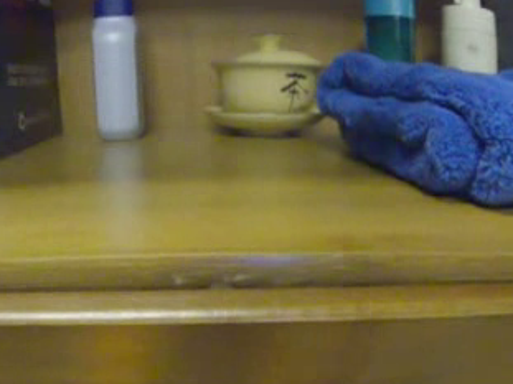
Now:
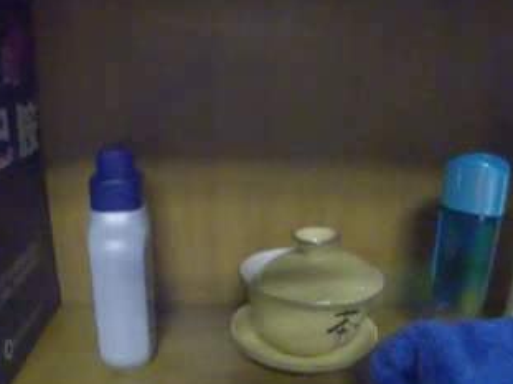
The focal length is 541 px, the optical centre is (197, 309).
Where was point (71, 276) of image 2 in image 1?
[70, 98]
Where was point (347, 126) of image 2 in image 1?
out of view
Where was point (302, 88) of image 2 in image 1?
out of view
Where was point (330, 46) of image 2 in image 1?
out of view
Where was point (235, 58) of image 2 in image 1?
out of view
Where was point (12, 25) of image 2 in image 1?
out of view
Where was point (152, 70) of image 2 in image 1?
out of view
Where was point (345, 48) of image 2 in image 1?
out of view
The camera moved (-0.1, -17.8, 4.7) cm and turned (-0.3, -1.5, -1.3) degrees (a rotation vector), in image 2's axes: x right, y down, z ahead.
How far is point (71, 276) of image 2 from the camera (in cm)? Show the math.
In image 1: (70, 98)
Lens distortion: too large to triangulate
Depth ≈ 39.1 cm
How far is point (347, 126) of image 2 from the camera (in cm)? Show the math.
In image 1: out of view, so can't triangulate
Depth ≈ 33.6 cm
